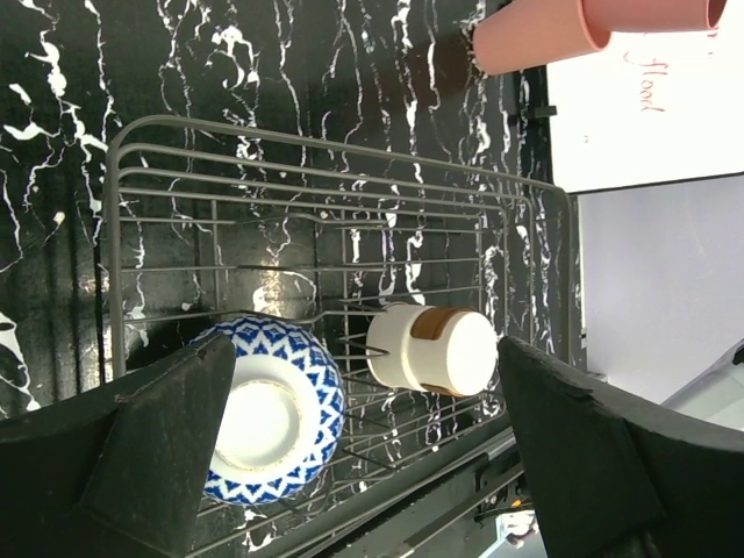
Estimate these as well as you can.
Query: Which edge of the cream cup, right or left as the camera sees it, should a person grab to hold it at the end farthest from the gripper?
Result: Right
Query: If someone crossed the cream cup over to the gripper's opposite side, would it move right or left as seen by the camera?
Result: Left
